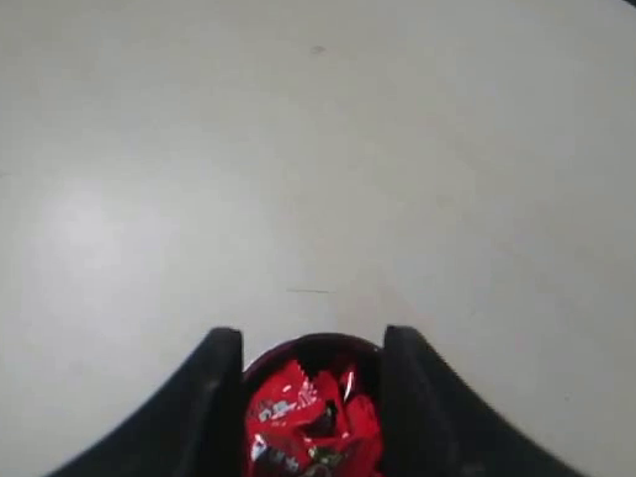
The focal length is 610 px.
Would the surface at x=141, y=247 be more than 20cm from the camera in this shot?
yes
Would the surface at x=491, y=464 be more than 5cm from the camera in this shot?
yes
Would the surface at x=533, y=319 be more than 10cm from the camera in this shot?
yes
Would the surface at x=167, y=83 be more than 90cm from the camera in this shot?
no
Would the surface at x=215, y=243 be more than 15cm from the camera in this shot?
yes
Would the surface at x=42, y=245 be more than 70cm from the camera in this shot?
no
